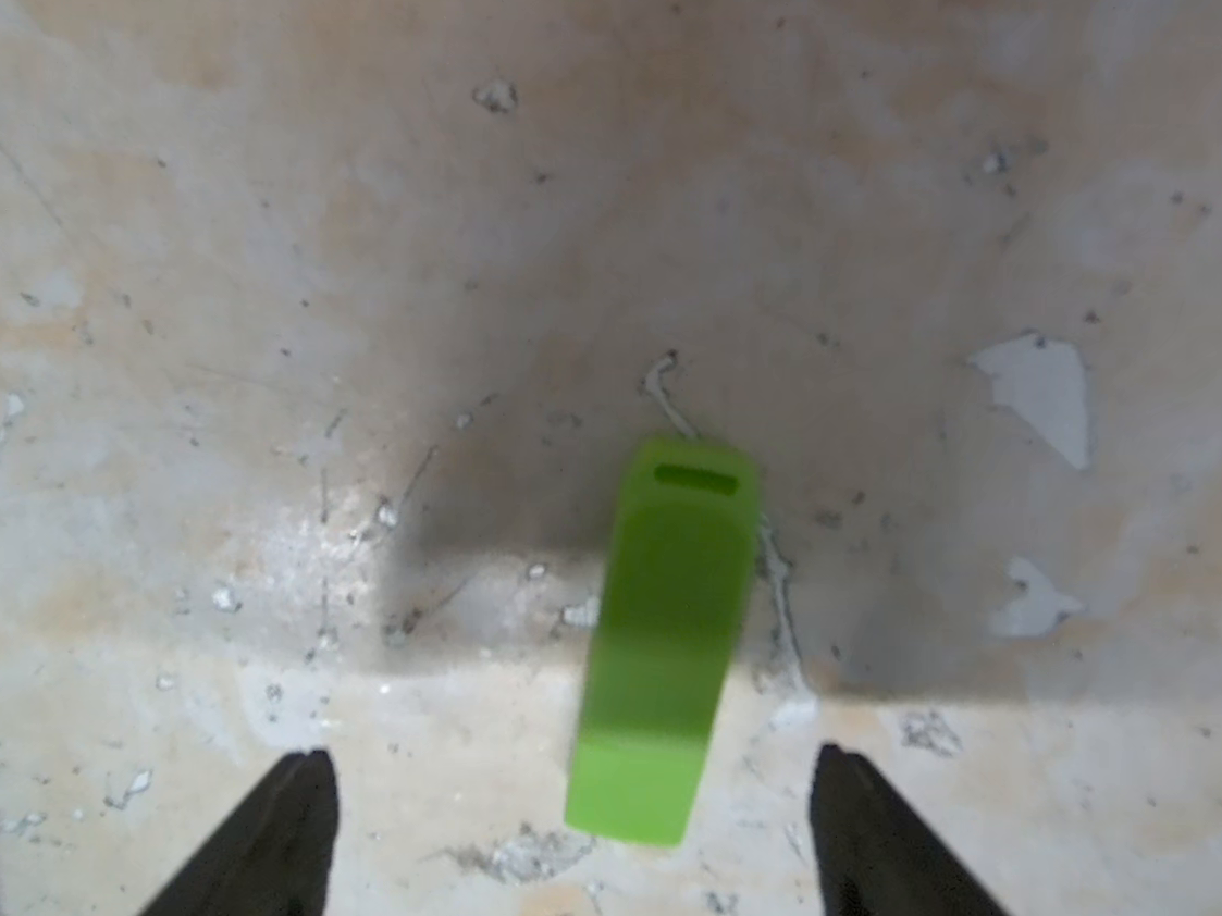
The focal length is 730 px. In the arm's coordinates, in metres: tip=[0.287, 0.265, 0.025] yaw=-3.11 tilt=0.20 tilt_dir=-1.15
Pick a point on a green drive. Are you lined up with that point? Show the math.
Green drive: pixel (665, 633)
Where the gripper would land: (550, 709)
Offset right in the image ≈ 0.016 m
Offset up in the image ≈ 0.021 m
Image right, in the arm's axes = (cos(yaw), sin(yaw)) = (cos(-3.11), sin(-3.11)) = (-1.000, -0.032)
Image up, in the arm's axes = (-sin(yaw), cos(yaw)) = (0.032, -1.000)
Move = offset right * image right + offset up * image up = 0.016 * (-1.000, -0.032) + 0.021 * (0.032, -1.000) = (-0.015, -0.022) m
Goal = tip + move = (0.287, 0.265) + (-0.015, -0.022) = (0.272, 0.243) m
Distance to move = sqrt((-0.015)^2 + (-0.022)^2) = 0.027 m
Lined up (within 0.02 m)? 0.027 >= 0.02, so no
